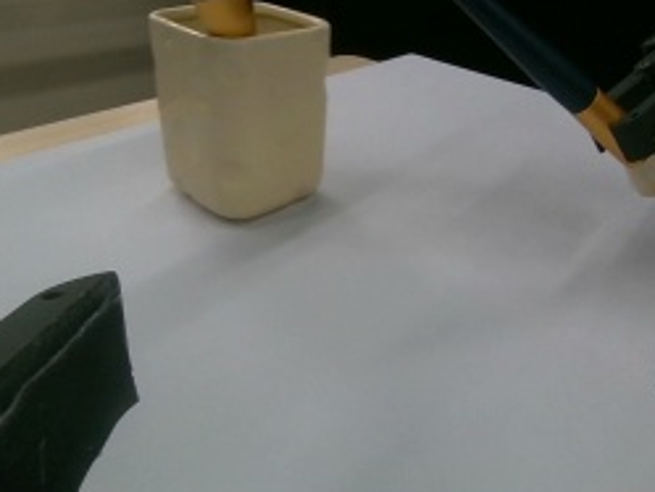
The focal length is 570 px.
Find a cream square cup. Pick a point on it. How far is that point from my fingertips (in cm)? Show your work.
Where the fingertips would meet: at (386, 293), depth ≈ 11.4 cm
Cream square cup: at (238, 85), depth ≈ 29.2 cm
Ahead = object depth − fingertip depth = 29.2 − 11.4 = 17.8 cm
Right of the fingertips ≈ -6.1 cm
Down from the fingertips ≈ -9.5 cm
Straight-line distance = √(ahead² + right² + down²) = √(17.8² + (-6.1)² + (-9.5)²) = 21.1 cm
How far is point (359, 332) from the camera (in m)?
0.270
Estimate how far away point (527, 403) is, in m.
0.239
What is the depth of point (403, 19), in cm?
120.5
